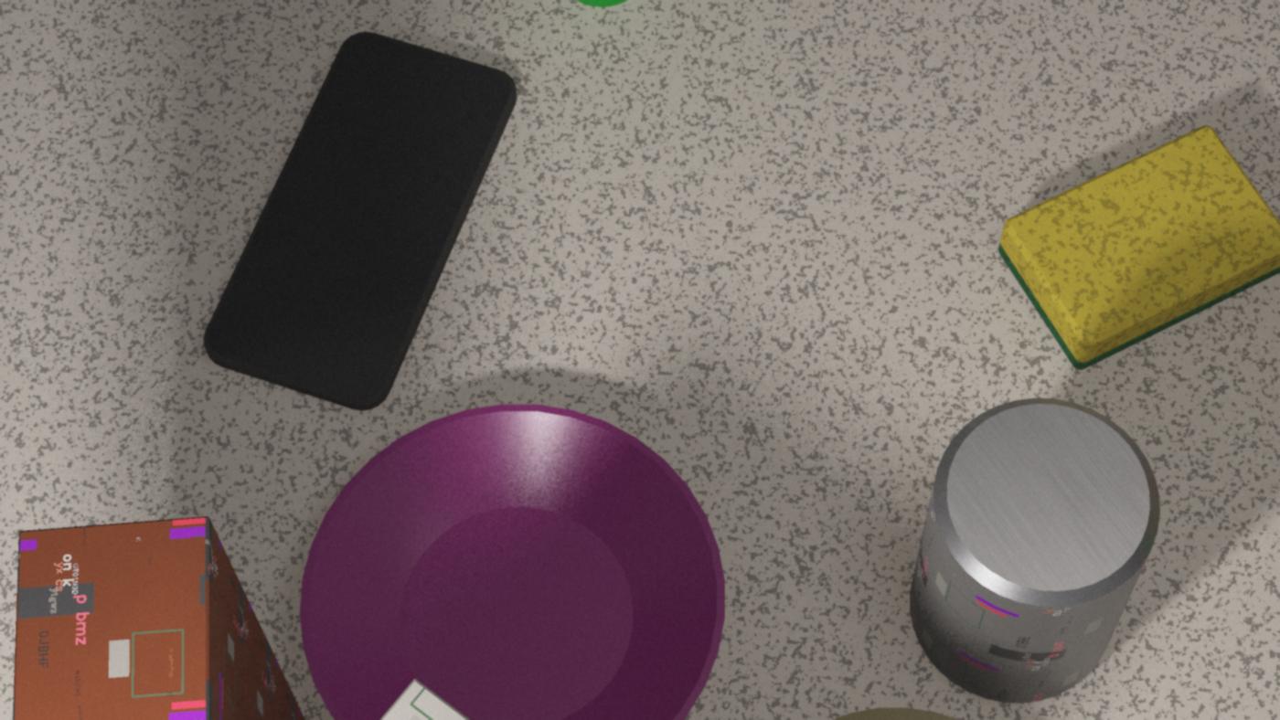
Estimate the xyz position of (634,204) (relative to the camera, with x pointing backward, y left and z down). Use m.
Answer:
(-0.992, 0.002, -0.062)

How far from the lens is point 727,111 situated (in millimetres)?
1009

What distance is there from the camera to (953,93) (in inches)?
39.78

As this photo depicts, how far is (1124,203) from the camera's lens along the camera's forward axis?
3.149 ft

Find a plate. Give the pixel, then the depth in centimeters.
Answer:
(515, 575), 92.1 centimeters

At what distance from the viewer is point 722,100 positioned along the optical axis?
1.011 metres

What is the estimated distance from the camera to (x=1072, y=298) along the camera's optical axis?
943 millimetres

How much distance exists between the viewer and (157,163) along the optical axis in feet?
3.294

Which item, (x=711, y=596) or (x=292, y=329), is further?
(x=292, y=329)

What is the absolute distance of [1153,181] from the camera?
0.964 meters

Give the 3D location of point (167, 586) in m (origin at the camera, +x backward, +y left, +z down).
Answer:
(-0.697, 0.131, 0.063)

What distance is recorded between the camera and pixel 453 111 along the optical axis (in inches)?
39.44

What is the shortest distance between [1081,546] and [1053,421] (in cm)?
4.5

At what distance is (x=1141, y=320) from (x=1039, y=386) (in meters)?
0.046

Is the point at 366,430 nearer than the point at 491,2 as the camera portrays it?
Yes

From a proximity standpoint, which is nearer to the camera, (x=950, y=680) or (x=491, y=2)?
(x=950, y=680)

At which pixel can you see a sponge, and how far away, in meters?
[1142, 247], 0.952 meters

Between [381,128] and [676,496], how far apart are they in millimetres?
202

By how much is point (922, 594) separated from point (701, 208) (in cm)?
19.7
